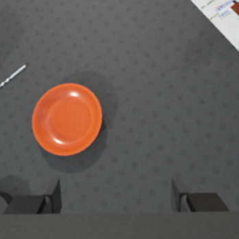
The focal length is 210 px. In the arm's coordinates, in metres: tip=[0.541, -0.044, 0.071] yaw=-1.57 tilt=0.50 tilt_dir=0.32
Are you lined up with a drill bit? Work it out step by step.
Drill bit: pixel (12, 76)
Where the gripper would land: (129, 178)
Offset right in the picture: about -0.153 m
Offset up in the picture: about 0.129 m
Picture right, in the arm's axes = (cos(yaw), sin(yaw)) = (cos(-1.57), sin(-1.57)) = (0.001, -1.000)
Picture up, in the arm's axes = (-sin(yaw), cos(yaw)) = (1.000, 0.001)
Move = offset right * picture right + offset up * picture up = -0.153 * (0.001, -1.000) + 0.129 * (1.000, 0.001) = (0.129, 0.153) m
Target = tip + move = (0.541, -0.044) + (0.129, 0.153) = (0.670, 0.109) m
Length of the move = sqrt(0.129^2 + 0.153^2) = 0.200 m
Lined up (within 0.02 m)? 0.200 >= 0.02, so no
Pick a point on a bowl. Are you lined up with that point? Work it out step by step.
Bowl: pixel (67, 119)
Where the gripper would land: (129, 178)
Offset right in the picture: about -0.073 m
Offset up in the picture: about 0.068 m
Picture right, in the arm's axes = (cos(yaw), sin(yaw)) = (cos(-1.57), sin(-1.57)) = (0.001, -1.000)
Picture up, in the arm's axes = (-sin(yaw), cos(yaw)) = (1.000, 0.001)
Move = offset right * picture right + offset up * picture up = -0.073 * (0.001, -1.000) + 0.068 * (1.000, 0.001) = (0.068, 0.073) m
Target = tip + move = (0.541, -0.044) + (0.068, 0.073) = (0.609, 0.029) m
Length of the move = sqrt(0.068^2 + 0.073^2) = 0.100 m
Lined up (within 0.02 m)? 0.100 >= 0.02, so no
